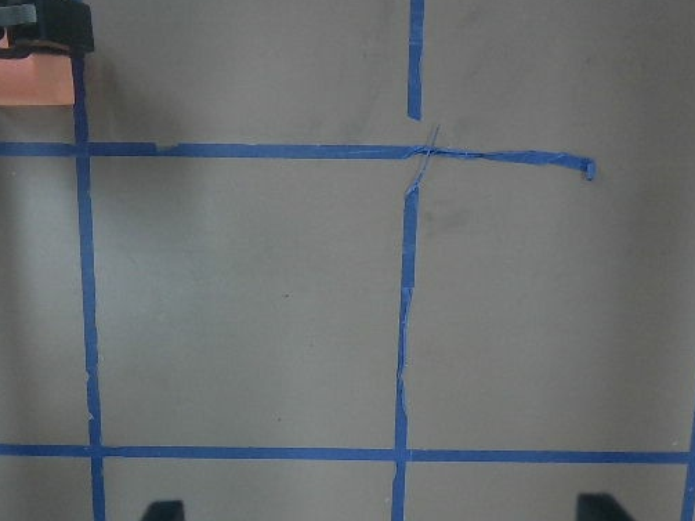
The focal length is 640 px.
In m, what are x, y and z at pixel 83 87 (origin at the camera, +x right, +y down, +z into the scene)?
(-0.190, -0.124, 0.460)

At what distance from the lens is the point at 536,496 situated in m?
0.519

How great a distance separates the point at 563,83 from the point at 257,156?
227 millimetres

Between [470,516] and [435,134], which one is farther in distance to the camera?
[470,516]

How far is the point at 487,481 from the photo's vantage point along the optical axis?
20.32 inches

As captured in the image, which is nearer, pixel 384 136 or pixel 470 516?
pixel 384 136

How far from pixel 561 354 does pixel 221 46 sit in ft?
1.128

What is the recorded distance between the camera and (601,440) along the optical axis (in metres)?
0.514

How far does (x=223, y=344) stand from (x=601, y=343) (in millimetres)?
293

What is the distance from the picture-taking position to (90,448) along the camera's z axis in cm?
50.1

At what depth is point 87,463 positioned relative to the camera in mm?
503

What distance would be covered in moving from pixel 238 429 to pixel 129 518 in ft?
0.393

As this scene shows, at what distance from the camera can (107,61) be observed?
0.458 meters

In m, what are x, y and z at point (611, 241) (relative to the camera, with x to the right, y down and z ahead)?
(0.198, -0.014, 0.490)

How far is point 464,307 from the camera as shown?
1.620 feet

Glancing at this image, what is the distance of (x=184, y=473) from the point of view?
1.662 feet

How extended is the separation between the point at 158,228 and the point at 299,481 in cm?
22.9

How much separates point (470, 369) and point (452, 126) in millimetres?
186

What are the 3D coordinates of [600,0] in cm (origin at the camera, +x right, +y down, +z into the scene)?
(17.8, -18.3, 46.3)

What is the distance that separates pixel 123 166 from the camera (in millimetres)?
469

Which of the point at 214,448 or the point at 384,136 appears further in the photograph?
the point at 214,448
